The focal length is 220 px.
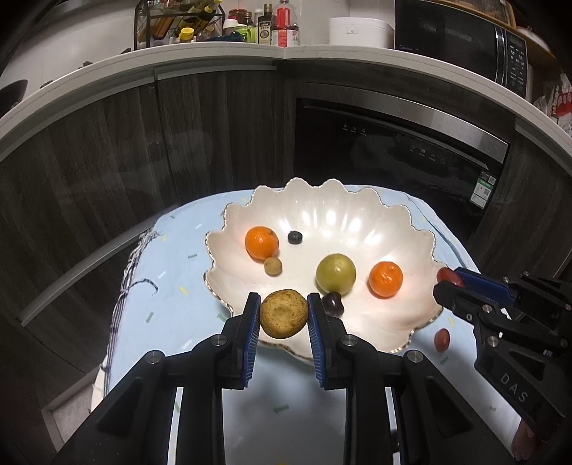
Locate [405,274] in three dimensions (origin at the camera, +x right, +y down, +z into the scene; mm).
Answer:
(163, 39, 260)

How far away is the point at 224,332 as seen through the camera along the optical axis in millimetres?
86

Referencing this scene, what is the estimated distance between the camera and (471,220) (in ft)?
1.272

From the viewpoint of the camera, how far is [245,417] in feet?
0.512

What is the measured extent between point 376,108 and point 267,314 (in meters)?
0.534

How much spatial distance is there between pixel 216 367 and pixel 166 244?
0.303 m

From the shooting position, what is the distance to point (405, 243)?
0.914 feet

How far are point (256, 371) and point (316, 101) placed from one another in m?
0.630

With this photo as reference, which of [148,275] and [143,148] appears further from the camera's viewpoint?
[143,148]

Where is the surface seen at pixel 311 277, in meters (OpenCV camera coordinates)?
(0.036, 0.041, 0.277)

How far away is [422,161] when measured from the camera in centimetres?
41.9

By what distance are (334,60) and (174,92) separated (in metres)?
0.396

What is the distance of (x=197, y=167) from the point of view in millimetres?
495

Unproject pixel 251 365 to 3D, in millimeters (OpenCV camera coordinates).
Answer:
(-12, 47, 77)

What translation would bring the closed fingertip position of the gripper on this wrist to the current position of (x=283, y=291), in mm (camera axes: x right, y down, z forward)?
(1, -11, -17)

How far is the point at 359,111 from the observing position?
460 millimetres

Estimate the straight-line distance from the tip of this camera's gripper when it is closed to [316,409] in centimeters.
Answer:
12.7

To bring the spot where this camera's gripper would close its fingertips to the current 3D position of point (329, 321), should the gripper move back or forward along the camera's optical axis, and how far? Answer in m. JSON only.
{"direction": "back", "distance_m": 0.038}

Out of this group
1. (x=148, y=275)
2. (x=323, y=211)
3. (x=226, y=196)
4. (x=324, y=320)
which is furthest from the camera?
(x=226, y=196)

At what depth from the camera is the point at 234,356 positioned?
0.073 m

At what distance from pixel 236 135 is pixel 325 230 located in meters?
0.384

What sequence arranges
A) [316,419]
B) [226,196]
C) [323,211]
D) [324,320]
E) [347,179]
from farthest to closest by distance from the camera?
[347,179] > [226,196] > [323,211] > [316,419] > [324,320]

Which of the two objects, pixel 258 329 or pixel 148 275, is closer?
pixel 258 329

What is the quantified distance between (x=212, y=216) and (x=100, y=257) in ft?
1.014

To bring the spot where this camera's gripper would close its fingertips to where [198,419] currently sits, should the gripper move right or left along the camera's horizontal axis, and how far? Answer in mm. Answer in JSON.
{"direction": "left", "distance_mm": 22}

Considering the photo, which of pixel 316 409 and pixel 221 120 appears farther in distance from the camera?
pixel 221 120

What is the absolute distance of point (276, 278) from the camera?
27.6cm
